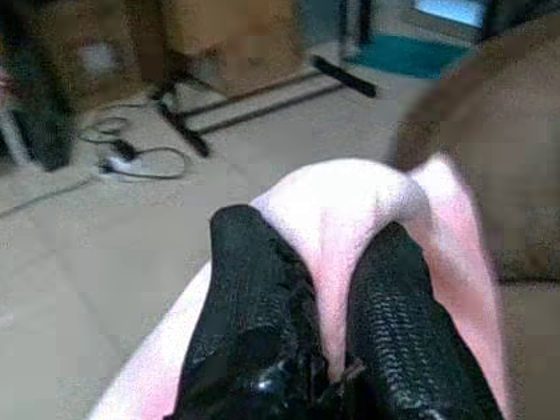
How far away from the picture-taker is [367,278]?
0.235 ft

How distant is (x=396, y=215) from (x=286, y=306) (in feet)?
0.09

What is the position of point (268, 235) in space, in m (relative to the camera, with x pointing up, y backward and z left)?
(-0.004, -0.078, 0.002)

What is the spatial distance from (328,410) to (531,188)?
613 millimetres

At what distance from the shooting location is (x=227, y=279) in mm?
71

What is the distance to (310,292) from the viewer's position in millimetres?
71

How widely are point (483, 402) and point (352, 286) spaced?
2.1 centimetres

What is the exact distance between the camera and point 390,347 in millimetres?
62

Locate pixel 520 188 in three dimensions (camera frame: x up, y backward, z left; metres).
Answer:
(0.024, -0.609, -0.269)

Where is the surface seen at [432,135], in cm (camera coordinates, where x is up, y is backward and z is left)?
(8.4, -61.2, -17.3)

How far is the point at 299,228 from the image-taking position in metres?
0.08

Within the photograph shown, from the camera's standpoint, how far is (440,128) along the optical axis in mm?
607

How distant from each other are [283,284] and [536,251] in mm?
653

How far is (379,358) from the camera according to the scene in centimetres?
6.2

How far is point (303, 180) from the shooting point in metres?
0.09

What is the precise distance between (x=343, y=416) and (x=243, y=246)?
0.03 metres

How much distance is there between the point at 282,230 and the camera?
0.08m
